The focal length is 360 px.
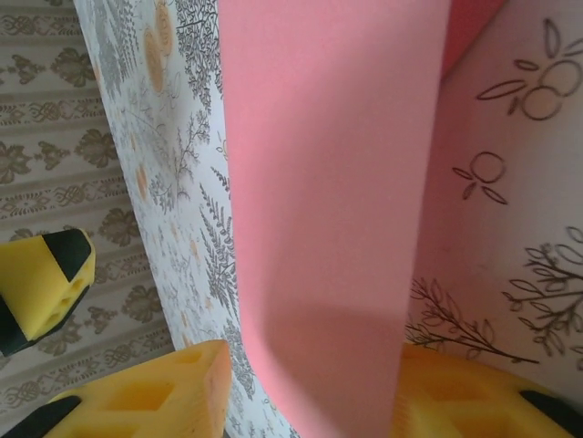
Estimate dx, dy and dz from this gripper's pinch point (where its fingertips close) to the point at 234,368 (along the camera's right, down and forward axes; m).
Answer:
(-0.045, 0.073, 0.165)

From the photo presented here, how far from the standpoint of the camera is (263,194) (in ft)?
0.301

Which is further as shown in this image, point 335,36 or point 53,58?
point 53,58

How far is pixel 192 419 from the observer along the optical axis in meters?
0.060

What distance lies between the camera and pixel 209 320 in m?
0.286

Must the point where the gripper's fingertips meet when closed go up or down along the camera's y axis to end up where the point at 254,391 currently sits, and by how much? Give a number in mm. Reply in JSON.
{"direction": "down", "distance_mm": 76}

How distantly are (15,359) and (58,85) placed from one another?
17.36 inches

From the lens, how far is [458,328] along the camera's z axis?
76mm

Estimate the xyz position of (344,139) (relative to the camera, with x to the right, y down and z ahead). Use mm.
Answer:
(9, -15, 66)

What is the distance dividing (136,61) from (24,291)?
0.184 meters

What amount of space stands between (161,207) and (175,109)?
0.465 ft

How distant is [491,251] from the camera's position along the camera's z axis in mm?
65

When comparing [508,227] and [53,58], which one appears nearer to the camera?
[508,227]

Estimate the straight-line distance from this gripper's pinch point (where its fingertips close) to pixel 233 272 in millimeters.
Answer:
112

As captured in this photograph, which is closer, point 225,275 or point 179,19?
point 179,19

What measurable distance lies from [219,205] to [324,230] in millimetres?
124

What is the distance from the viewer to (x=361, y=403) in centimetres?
7.4

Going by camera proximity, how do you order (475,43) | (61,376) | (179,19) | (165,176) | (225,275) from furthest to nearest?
1. (61,376)
2. (165,176)
3. (225,275)
4. (179,19)
5. (475,43)

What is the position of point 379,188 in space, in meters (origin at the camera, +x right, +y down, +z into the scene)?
(0.015, -0.005, 0.061)

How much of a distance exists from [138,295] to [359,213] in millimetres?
650

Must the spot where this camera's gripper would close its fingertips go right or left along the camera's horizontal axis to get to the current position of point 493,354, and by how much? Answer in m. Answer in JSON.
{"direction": "right", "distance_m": 0.039}

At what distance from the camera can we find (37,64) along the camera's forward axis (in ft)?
1.886

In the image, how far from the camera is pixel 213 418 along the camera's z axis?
2.94 inches

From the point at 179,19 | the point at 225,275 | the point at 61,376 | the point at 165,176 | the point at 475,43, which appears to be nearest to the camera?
the point at 475,43

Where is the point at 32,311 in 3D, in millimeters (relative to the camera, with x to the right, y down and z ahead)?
(-138, 49, 186)

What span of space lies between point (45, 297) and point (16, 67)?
1.840ft

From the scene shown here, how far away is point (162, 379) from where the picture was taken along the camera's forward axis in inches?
2.73
